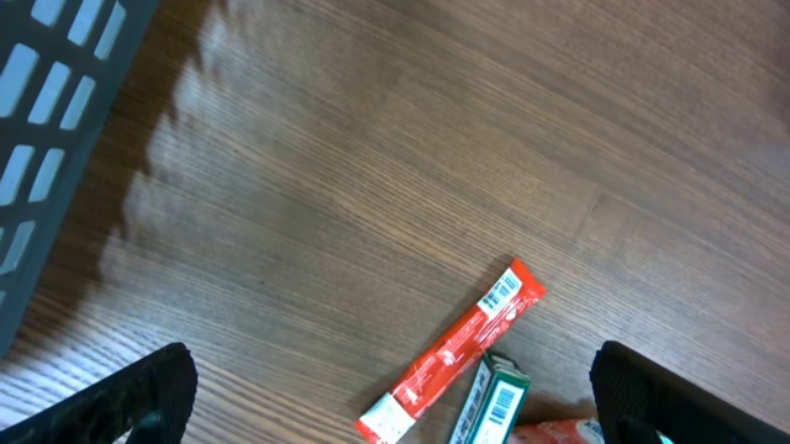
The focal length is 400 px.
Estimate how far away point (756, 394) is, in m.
0.32
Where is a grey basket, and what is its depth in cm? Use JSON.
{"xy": [69, 38], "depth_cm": 15.8}
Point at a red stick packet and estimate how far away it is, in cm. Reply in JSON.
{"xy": [516, 291], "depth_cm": 27.1}
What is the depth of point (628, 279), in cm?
29.2
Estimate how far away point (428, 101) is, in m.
0.26
